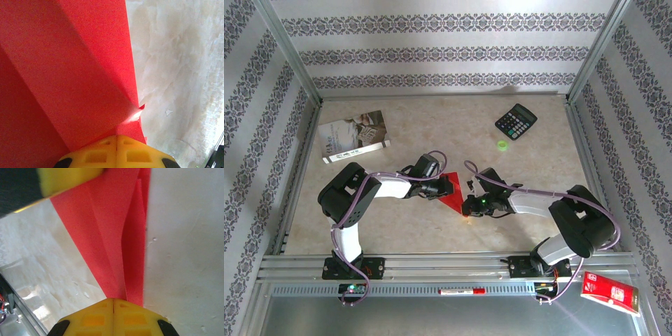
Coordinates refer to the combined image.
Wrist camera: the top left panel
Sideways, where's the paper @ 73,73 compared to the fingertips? left: 0.019 m
